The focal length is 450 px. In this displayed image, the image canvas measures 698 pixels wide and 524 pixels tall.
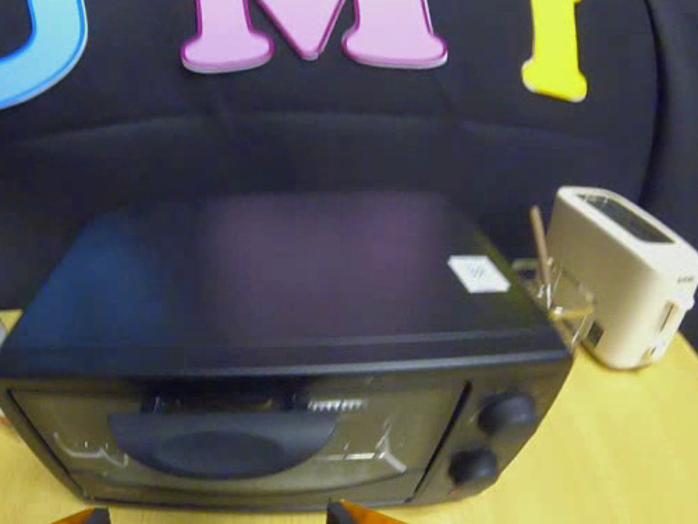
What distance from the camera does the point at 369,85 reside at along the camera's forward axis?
61.0 cm

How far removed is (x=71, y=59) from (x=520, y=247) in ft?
2.718

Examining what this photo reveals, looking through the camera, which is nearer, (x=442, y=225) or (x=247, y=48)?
(x=442, y=225)

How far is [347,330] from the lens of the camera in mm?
240

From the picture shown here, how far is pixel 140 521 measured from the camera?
11.14 inches

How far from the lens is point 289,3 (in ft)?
1.670

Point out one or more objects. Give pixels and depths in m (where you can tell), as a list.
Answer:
- cream-coloured pop-up toaster [629, 278]
- round wooden table [612, 481]
- toaster oven [276, 353]: 0.220 m
- small white sticker [479, 273]: 0.302 m
- small wire-like stand [556, 294]

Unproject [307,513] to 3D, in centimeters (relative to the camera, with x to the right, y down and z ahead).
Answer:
(-2.1, 23.4, 31.5)

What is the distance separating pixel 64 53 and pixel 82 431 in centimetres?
55.8

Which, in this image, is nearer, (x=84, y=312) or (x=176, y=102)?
(x=84, y=312)

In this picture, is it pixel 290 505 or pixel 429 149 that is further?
pixel 429 149

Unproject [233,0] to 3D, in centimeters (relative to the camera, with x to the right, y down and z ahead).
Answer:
(-11.6, -40.8, 48.8)

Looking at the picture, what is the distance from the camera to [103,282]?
0.279m

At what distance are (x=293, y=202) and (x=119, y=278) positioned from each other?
0.616ft

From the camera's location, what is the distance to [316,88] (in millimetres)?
595

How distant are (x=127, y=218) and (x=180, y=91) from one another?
27.3 centimetres

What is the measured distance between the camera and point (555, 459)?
37.6 centimetres

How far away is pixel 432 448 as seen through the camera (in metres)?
0.264
